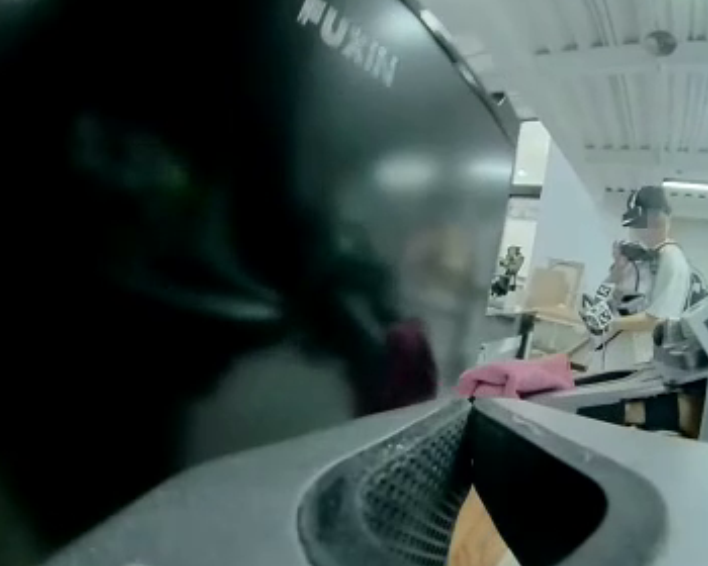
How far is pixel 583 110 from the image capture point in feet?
7.259

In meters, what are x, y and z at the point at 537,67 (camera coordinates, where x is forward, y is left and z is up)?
(1.814, -1.370, 1.780)

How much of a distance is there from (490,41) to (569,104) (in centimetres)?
136.9

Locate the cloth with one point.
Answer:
(512, 379)

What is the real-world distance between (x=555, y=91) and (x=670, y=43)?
4.605 ft

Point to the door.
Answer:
[116,142]

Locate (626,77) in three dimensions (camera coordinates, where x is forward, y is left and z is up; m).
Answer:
(1.511, -2.128, 1.734)

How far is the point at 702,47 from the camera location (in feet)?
2.466

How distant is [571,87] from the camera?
197.7 centimetres

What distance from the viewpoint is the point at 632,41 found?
1.149 meters

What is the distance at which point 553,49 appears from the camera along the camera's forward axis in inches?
64.97

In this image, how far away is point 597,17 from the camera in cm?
114.2

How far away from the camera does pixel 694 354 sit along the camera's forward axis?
10.4 cm

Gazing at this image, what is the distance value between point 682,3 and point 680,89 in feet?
3.383

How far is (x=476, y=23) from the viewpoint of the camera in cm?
149.3
